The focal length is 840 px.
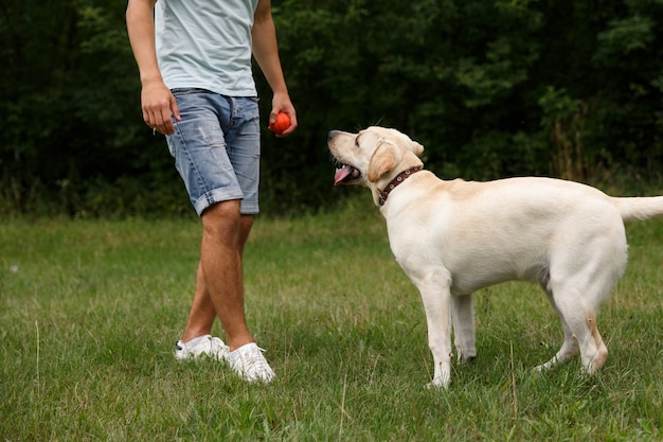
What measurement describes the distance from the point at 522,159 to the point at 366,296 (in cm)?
868

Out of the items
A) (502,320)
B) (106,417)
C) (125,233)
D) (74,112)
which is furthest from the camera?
(74,112)

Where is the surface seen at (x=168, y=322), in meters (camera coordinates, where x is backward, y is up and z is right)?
(-5.59, -0.68, -1.08)

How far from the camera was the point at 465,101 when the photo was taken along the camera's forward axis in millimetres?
14508

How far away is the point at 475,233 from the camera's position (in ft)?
12.5

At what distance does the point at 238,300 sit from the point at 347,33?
11864mm

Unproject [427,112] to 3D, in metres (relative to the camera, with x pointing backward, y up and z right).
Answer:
(-14.93, 1.92, 1.71)

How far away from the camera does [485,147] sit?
14.6 meters

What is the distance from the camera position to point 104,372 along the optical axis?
13.7 ft

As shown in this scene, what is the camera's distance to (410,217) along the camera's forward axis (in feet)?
13.0

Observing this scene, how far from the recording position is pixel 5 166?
55.7 feet

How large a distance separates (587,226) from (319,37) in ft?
40.5

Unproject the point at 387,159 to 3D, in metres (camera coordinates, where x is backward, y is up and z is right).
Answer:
(-4.07, 0.30, 0.27)

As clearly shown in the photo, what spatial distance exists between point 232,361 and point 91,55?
581 inches

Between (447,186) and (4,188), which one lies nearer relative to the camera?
(447,186)

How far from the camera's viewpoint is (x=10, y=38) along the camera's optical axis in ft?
54.8

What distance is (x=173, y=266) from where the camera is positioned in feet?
29.2

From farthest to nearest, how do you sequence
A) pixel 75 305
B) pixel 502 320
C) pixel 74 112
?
pixel 74 112
pixel 75 305
pixel 502 320

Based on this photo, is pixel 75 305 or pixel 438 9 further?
pixel 438 9

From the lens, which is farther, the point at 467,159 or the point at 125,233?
the point at 467,159

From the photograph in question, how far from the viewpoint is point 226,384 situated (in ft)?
12.7

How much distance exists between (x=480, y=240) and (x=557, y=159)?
8857 millimetres

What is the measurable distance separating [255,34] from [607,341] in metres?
2.61
